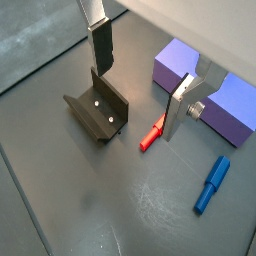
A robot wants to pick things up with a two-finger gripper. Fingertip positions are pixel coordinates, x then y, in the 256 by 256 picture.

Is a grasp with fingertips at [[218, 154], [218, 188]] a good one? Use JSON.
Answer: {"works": false, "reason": "finger_hits_object"}

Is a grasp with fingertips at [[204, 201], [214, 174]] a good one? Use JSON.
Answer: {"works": false, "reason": "too_narrow"}

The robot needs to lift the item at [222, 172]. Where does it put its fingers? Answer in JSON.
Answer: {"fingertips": [[200, 174], [221, 196]]}

